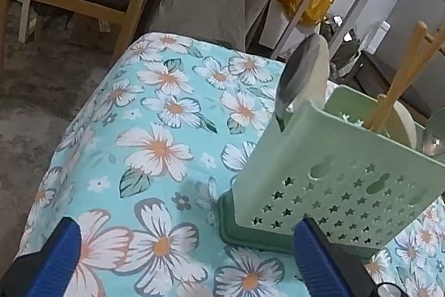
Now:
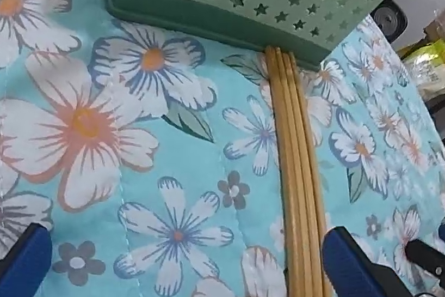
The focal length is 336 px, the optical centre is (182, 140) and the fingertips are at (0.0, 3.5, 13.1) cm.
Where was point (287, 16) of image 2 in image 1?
[347, 236]
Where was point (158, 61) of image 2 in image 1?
[253, 282]
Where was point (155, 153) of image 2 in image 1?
out of view
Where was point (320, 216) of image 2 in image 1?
out of view
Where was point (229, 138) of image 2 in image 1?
out of view
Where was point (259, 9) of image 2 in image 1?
[326, 234]
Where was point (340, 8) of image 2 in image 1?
[387, 225]
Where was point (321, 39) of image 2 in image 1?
[372, 244]
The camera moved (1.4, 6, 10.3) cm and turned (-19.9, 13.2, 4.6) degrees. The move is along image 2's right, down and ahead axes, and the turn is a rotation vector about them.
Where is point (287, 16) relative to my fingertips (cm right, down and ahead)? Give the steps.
In image 1: (347, 236)
Lens distortion: too large to triangulate
Depth by eye ≈ 21.0 cm
Right of the camera ≈ 7.1 cm
Down from the camera ≈ -8.4 cm
Offset = (right, down, depth) − fingertips = (7.1, -8.4, 21.0) − (0.0, 3.5, 13.1) = (7.1, -11.9, 7.9) cm
Would the fingertips close on that exact spot? no
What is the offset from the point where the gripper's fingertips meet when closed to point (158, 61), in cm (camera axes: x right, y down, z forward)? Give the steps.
In image 1: (253, 282)
Lens distortion: too large to triangulate
Depth by eye ≈ 17.2 cm
Right of the camera = (x − centre x) × depth / focal length = (158 − 182) × 17.2 / 336 = -1.2 cm
Down from the camera = (y − centre y) × depth / focal length = (61 − 140) × 17.2 / 336 = -4.0 cm
Offset = (right, down, depth) − fingertips = (-1.2, -4.0, 17.2) − (0.0, 3.5, 13.1) = (-1.2, -7.5, 4.1) cm
Would the fingertips close on that exact spot? no
